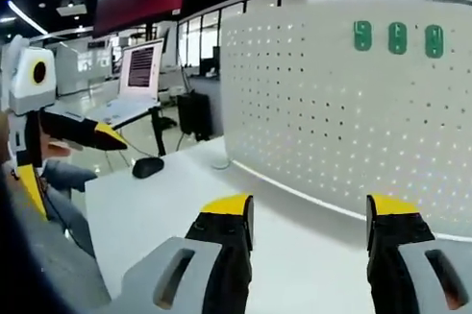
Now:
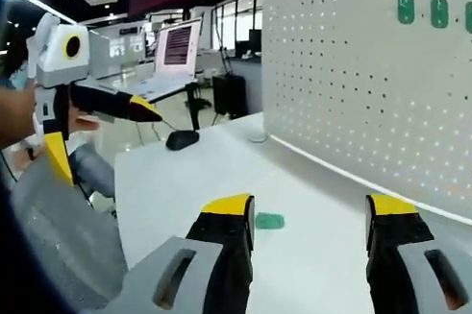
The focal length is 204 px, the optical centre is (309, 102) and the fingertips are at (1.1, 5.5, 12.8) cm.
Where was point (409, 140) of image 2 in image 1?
[369, 166]
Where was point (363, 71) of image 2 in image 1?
[320, 99]
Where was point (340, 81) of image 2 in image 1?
[298, 108]
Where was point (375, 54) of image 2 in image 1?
[332, 80]
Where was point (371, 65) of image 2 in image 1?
[328, 92]
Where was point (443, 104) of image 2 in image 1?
[403, 129]
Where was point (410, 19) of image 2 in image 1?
[367, 46]
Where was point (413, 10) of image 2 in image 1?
[370, 36]
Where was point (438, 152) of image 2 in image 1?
[400, 175]
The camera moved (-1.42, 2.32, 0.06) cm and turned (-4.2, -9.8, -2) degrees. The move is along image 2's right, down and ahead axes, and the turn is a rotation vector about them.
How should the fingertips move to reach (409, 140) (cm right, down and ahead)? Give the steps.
In image 1: (369, 166)
Lens distortion: too large to triangulate
Depth ≈ 28.8 cm
Right of the camera ≈ 15.7 cm
Down from the camera ≈ 6.0 cm
From the fingertips = (right, down, depth) − fingertips = (15.7, 6.0, 28.8) − (1.1, 5.5, 12.8) = (14.6, 0.5, 16.0) cm
Between the fingers? no
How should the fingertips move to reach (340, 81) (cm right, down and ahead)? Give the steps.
In image 1: (298, 108)
Lens distortion: too large to triangulate
Depth ≈ 35.5 cm
Right of the camera ≈ 5.5 cm
Down from the camera ≈ -3.8 cm
From the fingertips = (right, down, depth) − fingertips = (5.5, -3.8, 35.5) − (1.1, 5.5, 12.8) = (4.4, -9.3, 22.7) cm
Between the fingers? no
